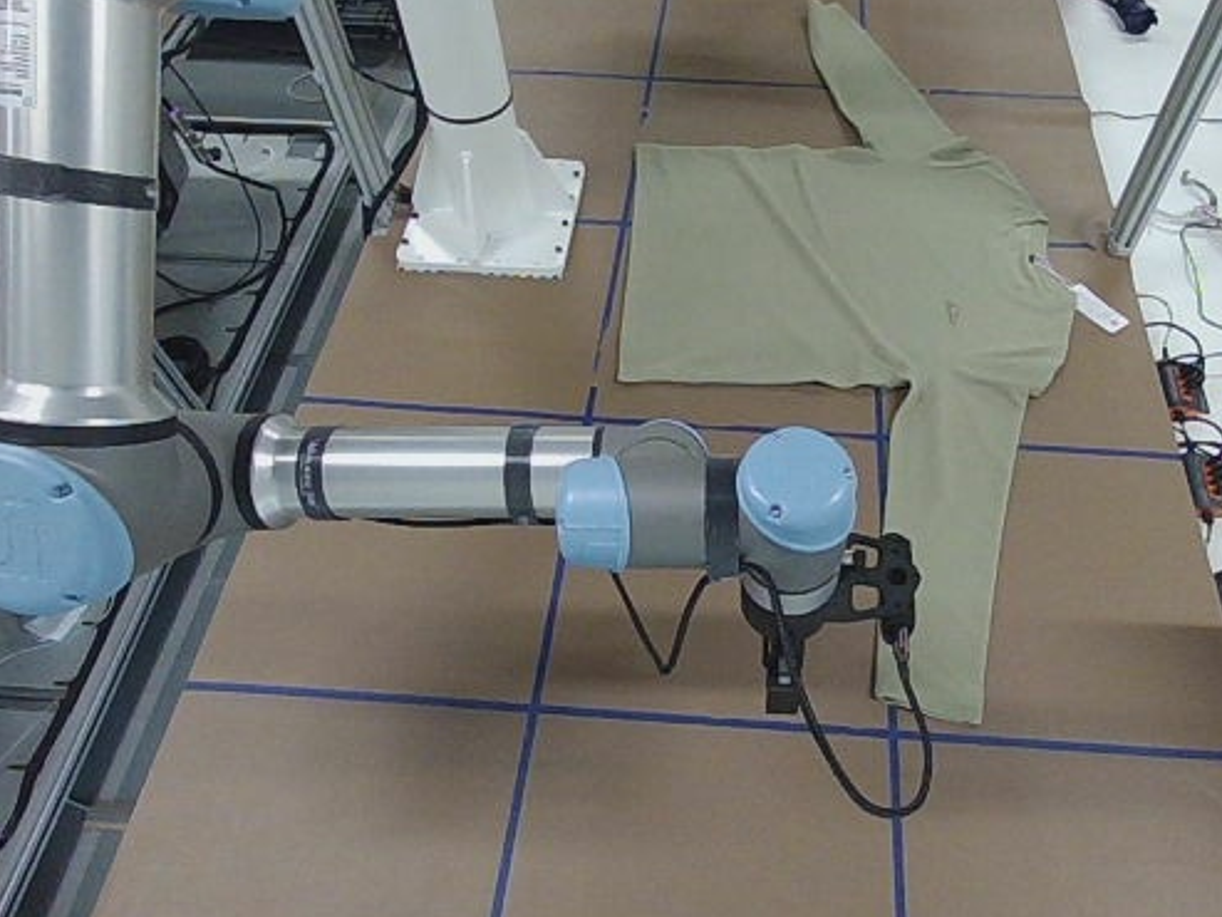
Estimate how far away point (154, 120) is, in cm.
58.2
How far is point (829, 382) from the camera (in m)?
1.287
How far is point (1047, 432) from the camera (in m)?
1.243
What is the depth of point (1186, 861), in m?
0.929
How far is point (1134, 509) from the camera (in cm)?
117.0
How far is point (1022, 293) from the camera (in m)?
1.386
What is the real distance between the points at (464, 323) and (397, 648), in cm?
51.0
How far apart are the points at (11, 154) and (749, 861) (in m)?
0.841
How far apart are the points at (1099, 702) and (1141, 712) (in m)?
0.045
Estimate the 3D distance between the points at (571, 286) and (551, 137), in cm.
37.3
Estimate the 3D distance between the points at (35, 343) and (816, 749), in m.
0.787
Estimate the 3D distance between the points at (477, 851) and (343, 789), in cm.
16.2
